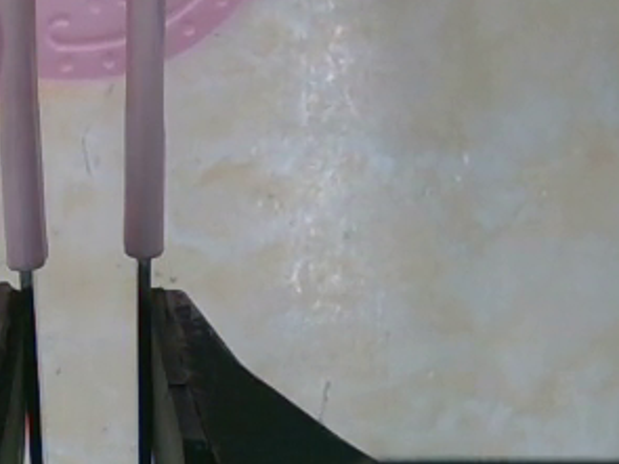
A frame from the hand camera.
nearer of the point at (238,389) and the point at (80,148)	The point at (238,389)
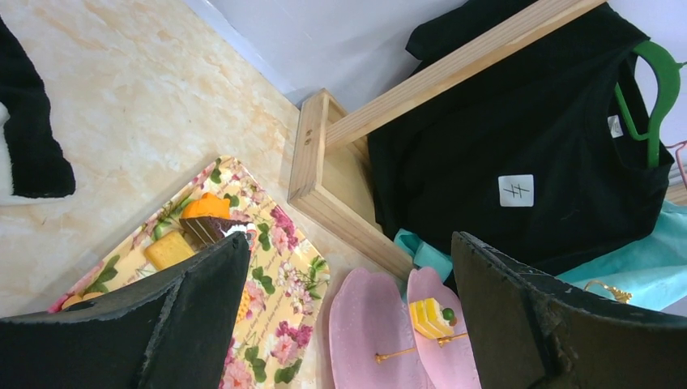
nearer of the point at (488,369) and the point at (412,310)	The point at (488,369)
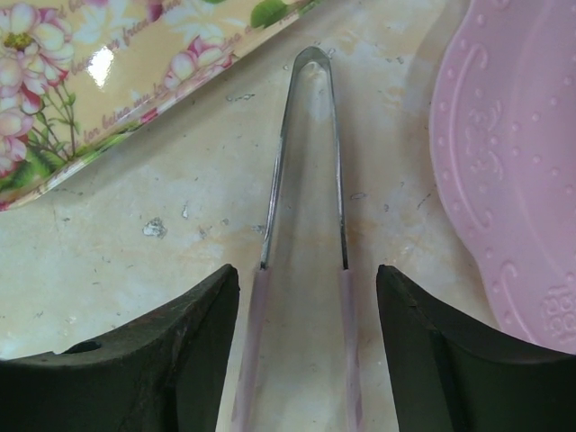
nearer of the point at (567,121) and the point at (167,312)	The point at (167,312)
